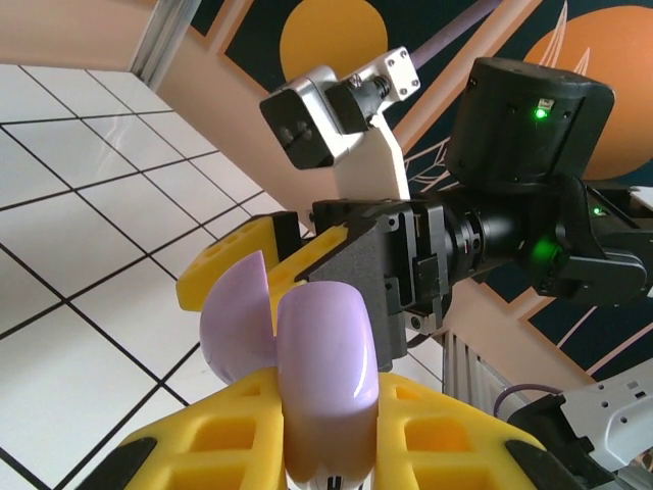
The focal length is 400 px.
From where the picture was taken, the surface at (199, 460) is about 2.3 inches away.
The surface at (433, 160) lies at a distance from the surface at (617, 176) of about 10.5 inches.
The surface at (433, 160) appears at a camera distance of 25.9 inches.
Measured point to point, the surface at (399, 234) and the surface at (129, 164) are 17.0 inches apart.
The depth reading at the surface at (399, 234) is 6.6 inches.
